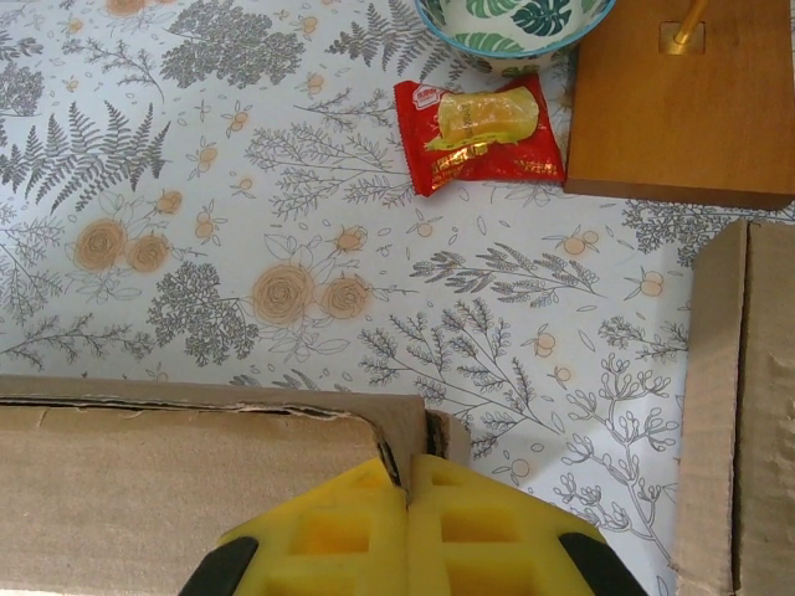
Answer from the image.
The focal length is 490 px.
### With the gripper camera fixed, should the wooden board located at (693,127) be shifted right or left to centre it horizontally?
Left.

### The leaf-patterned bowl located at (512,37) doesn't move. Which way, right or left, does the box located at (735,503) need to travel in the image to reach it?
Left.

### Does the wooden board located at (693,127) need to move down or up in the image so that it reaches the box located at (735,503)?
Down.

### which direction should the gripper slide sideways so it gets farther from the red snack packet?
Left.

### In this photo, which way must the red snack packet travel vertically to reach the leaf-patterned bowl located at (512,37): up or down?
Up.

